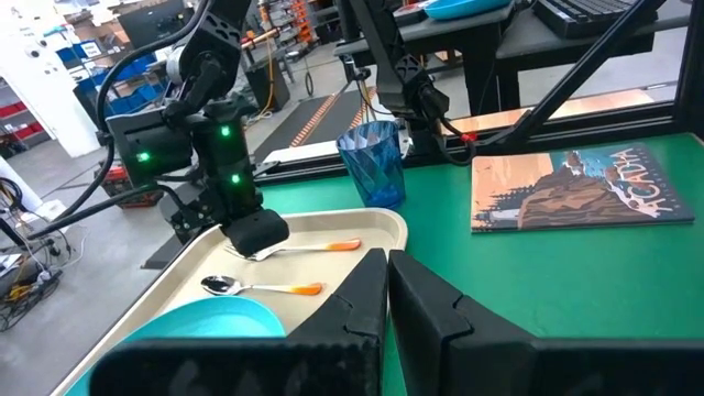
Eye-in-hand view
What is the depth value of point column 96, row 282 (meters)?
Looks like 2.449 m.
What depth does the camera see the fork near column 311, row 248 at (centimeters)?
Looks like 50.0 cm.
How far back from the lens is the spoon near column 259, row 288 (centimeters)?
Roughly 46.7 cm.
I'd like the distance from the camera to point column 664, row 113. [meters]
I'd say 0.502 m.
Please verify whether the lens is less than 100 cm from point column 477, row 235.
Yes
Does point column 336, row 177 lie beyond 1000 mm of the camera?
No
